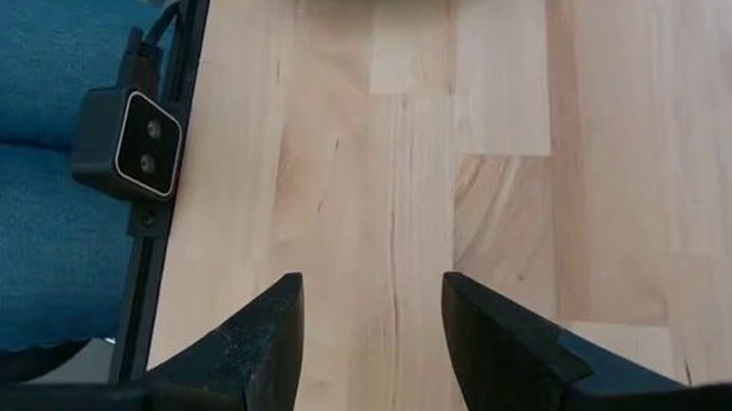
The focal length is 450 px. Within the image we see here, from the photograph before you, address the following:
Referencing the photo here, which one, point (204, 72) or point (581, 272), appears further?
point (204, 72)

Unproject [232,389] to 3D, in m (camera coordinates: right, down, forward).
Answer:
(-0.017, 0.023, 0.055)

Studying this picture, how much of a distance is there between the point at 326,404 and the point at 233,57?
196 millimetres

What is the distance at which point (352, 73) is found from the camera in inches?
9.75

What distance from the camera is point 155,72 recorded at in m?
0.229

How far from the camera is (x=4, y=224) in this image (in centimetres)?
34.4

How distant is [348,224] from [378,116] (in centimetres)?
6.0

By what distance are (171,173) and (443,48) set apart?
16.0 cm

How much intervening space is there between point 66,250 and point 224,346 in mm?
369

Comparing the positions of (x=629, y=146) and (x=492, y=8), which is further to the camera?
(x=492, y=8)

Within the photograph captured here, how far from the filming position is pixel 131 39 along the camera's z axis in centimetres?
22.1

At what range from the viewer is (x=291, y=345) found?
8.5 cm

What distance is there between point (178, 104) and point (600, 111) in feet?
0.742

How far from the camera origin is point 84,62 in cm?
38.3

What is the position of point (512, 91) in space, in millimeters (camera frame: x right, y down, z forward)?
(75, -59, 237)

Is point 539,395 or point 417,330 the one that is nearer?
point 539,395

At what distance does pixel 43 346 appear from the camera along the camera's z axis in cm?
39.9

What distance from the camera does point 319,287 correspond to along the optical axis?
21.7cm

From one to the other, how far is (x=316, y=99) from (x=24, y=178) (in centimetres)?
29.2

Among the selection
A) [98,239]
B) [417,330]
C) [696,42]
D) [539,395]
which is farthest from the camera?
[98,239]

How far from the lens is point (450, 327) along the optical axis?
0.103m

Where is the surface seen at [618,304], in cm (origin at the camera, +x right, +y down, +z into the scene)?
(11.2, 4.4, 20.5)

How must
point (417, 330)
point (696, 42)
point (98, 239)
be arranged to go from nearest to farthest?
point (417, 330) < point (696, 42) < point (98, 239)
